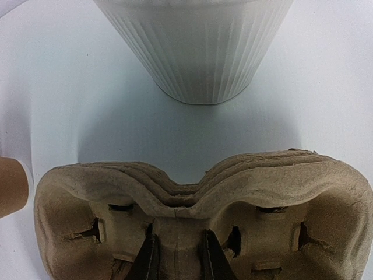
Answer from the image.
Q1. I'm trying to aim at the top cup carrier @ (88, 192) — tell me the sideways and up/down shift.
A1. Left 5.0 cm, up 1.9 cm.

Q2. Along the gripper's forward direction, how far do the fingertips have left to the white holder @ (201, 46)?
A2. Approximately 2.5 cm.

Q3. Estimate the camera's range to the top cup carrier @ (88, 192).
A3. Approximately 9.9 cm.

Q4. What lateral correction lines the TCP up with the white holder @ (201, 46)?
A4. Right 0.9 cm.

